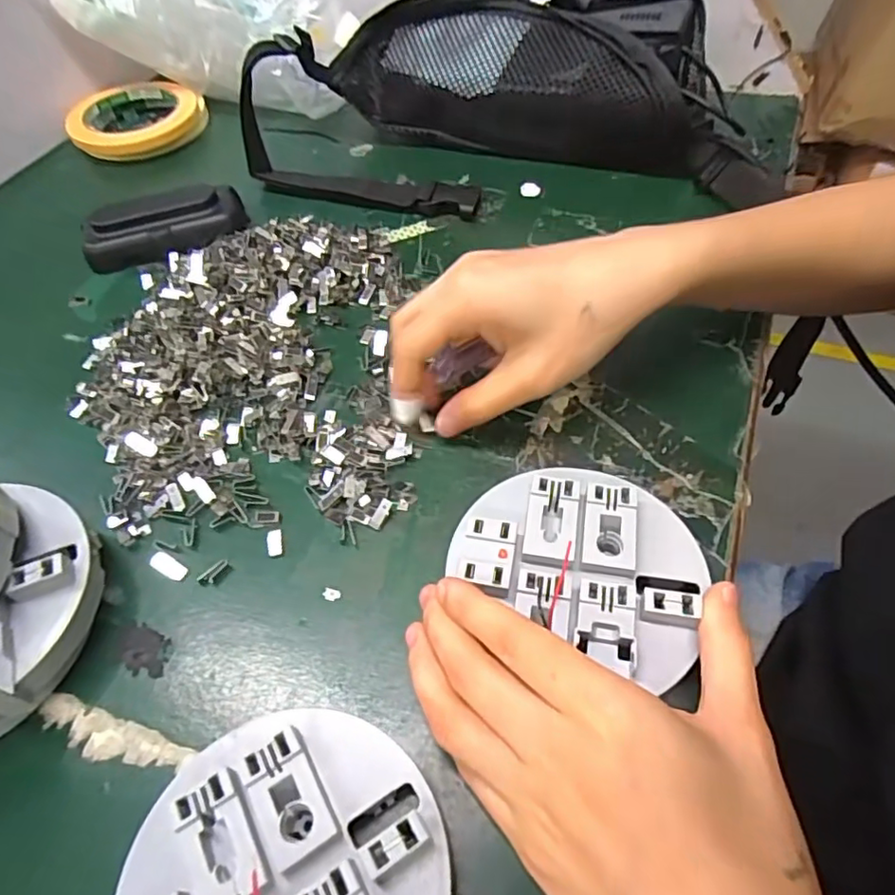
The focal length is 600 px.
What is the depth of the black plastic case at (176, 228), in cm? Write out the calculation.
Endpoints: (82, 246), (244, 207)
Real size ≈ 11.5 cm
Size in the image = √((244 - 82)² + (246 - 207)²) = 167 px
Depth = focal length · real size / size in the image = 600 · 11.5 / 167 = 41.3 cm
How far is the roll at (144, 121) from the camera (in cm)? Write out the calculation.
Endpoints: (67, 135), (208, 109)
Real size ≈ 12.4 cm
Size in the image = √((208 - 67)² + (135 - 109)²) = 143 px
Depth = focal length · real size / size in the image = 600 · 12.4 / 143 = 52.0 cm
